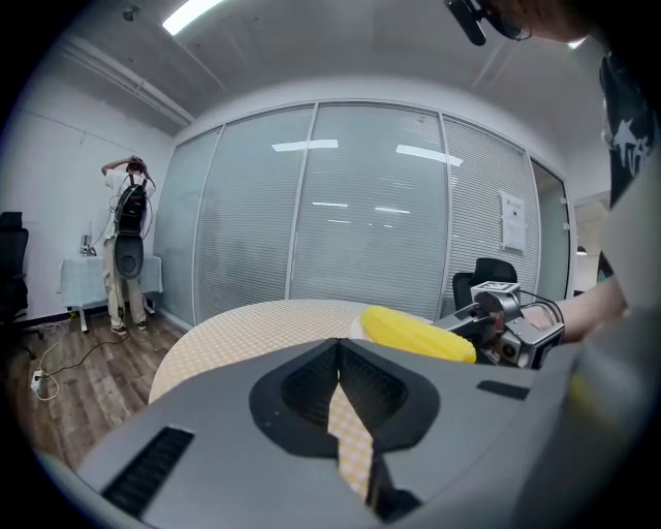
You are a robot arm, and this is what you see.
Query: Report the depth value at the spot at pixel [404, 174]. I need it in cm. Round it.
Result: Its depth is about 97 centimeters.
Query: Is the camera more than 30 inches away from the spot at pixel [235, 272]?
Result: Yep
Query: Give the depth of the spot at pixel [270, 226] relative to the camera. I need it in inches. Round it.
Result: 44 inches from the camera.
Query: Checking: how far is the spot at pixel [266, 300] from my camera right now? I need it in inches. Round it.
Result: Roughly 45 inches.
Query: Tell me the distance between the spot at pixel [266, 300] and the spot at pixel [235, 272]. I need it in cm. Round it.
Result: approx 37 centimeters
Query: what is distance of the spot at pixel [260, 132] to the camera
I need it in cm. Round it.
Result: The spot at pixel [260, 132] sits about 113 centimeters away.
